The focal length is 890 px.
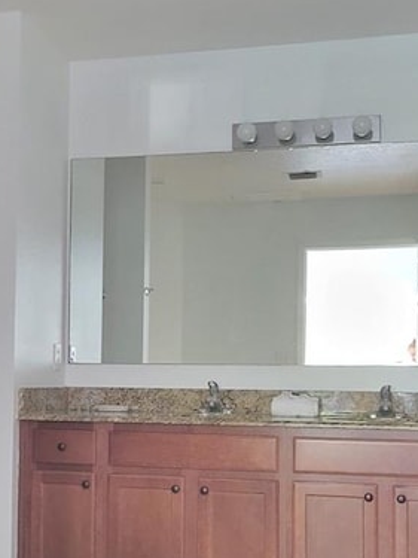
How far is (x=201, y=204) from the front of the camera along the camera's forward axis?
3.88 metres

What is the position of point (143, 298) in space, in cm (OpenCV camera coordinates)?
(-28, 9, 385)

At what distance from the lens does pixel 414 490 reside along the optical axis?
10.1 feet

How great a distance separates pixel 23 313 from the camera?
336 centimetres

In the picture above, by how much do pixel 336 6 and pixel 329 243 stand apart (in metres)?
0.93

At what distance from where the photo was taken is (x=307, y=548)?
310cm

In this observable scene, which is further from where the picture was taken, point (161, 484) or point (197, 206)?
point (197, 206)

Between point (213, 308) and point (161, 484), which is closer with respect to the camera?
point (161, 484)

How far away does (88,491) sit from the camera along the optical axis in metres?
3.25

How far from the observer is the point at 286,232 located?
3838 mm

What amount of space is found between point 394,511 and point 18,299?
155 centimetres

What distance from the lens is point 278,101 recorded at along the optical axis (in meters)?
3.82

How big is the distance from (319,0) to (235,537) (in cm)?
196

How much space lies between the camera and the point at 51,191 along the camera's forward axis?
12.3ft

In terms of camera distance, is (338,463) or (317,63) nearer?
(338,463)

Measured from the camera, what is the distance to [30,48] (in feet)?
11.5

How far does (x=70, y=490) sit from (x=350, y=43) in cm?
211

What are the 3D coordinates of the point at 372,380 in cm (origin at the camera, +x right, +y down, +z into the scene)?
(65, 41, 364)

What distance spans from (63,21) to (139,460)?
1.72 meters

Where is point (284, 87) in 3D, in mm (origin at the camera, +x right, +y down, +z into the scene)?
(308, -790, 3817)

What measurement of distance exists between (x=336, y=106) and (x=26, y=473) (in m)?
1.93
